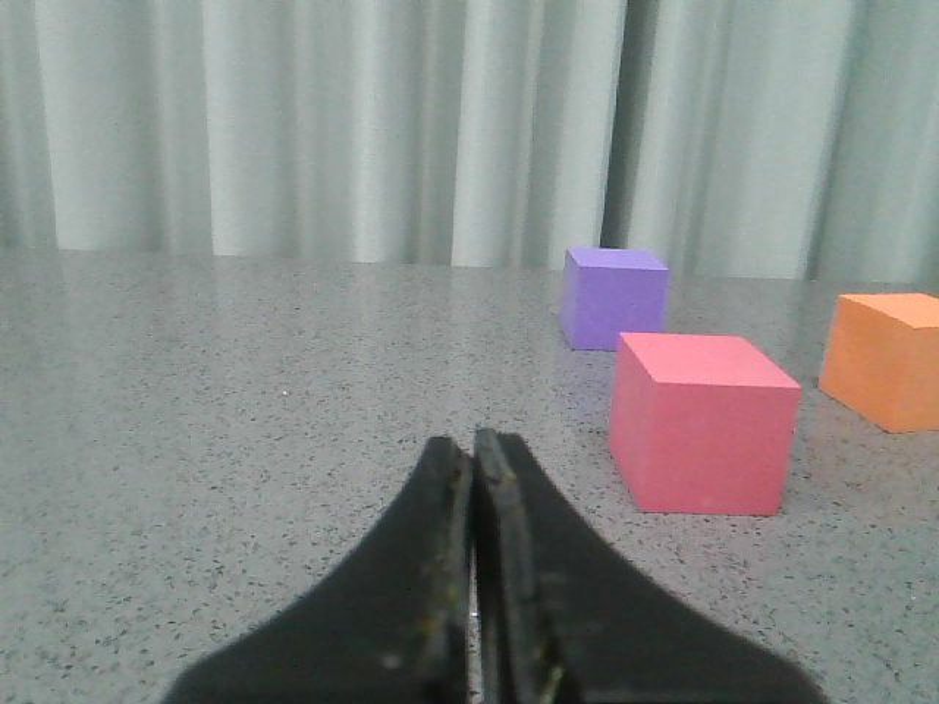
Input: I want a half-size crop that excludes the orange cube at pixel <882, 355>. Which half do I discard, right or left?
Output: right
Input: Which side, left or right, should the arm veer to deliberately nudge the purple cube at pixel <614, 286>?
Output: right
Input: If I tell a helper to swap the orange cube at pixel <882, 355> with the purple cube at pixel <614, 286>, in which direction would they carry the purple cube at pixel <614, 286> across the image, right or left?
Output: right
